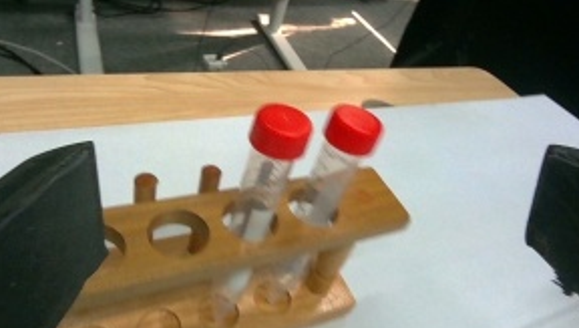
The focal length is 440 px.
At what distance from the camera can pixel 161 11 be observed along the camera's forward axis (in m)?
1.721

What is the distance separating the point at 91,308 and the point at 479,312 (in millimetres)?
228

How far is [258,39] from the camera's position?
1.765m

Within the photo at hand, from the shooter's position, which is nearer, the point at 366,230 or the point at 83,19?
the point at 366,230

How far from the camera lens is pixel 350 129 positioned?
0.524 ft

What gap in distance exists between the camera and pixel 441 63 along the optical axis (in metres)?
1.508

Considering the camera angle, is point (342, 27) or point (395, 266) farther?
point (342, 27)

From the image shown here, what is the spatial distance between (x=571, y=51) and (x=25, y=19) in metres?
1.704

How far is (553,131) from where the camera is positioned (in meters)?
0.498

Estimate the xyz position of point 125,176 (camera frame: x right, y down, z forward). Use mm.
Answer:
(-108, 8, 284)

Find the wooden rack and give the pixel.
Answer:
(179, 282)

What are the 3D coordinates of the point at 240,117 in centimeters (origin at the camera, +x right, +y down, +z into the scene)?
(-4.2, -3.9, 36.4)

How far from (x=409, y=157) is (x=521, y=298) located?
0.138m

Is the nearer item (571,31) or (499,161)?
(499,161)

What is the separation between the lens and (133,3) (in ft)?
5.620

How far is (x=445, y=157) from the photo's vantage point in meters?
0.402

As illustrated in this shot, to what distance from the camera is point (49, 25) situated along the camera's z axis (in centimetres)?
145.9

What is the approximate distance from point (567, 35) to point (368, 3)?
138.0 cm
